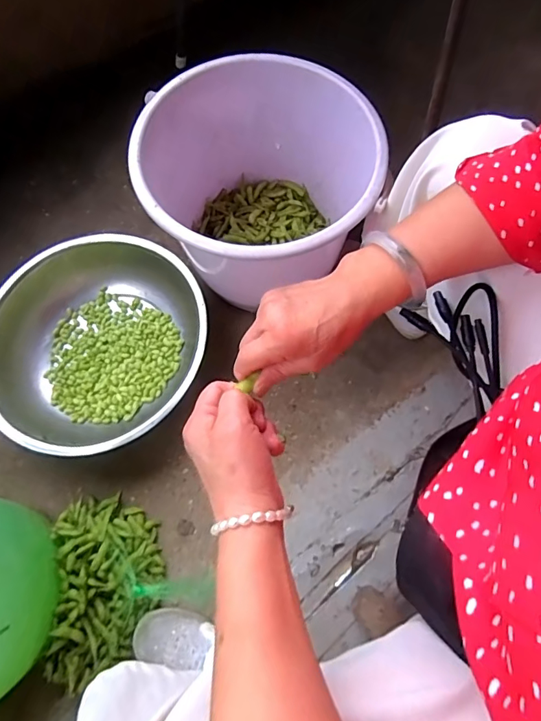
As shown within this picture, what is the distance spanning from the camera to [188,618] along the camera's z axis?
67.7 cm

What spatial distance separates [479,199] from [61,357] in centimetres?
74.4

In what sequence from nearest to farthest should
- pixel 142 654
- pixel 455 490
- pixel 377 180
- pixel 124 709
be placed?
pixel 455 490 → pixel 124 709 → pixel 377 180 → pixel 142 654

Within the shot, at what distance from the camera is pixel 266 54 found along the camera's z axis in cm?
60.0

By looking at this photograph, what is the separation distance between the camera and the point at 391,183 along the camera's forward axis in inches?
22.44

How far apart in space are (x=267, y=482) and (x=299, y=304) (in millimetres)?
125

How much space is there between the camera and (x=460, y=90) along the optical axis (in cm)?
91.9

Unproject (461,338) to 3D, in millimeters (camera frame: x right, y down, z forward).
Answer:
(175, -24, 406)

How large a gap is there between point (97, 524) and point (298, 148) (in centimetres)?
68.5

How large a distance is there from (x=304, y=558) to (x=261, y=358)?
0.494 meters

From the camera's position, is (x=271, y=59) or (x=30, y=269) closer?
(x=271, y=59)

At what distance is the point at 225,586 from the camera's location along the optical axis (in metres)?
0.292

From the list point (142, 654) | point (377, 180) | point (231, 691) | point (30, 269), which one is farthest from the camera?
point (30, 269)

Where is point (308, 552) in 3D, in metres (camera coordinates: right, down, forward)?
(0.059, 0.277, 0.734)

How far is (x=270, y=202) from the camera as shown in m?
0.826

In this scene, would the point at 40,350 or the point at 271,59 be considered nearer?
the point at 271,59

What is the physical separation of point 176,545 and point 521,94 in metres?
1.150

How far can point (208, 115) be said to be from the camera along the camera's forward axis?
672 mm

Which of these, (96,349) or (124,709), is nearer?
(124,709)

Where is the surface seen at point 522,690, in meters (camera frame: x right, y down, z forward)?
(0.097, 0.123, 0.195)

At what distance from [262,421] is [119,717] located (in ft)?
0.962

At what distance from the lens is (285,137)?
728 millimetres

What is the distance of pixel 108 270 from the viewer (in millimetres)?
779
